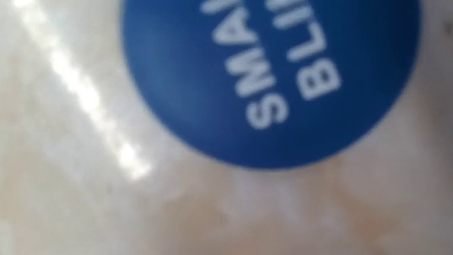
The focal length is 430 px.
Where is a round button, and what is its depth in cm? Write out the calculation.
Location: (268, 61)
Edge pixels: (129, 64), (412, 64)
Span in the image = 412 - 129 = 283 px
Physical span ≈ 4.7 cm
Distance = focal length × physical span / span in the image = 430 × 4.7 / 283 = 7.1 cm
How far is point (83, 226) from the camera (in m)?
0.08
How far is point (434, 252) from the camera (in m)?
0.08
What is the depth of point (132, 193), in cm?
7.8
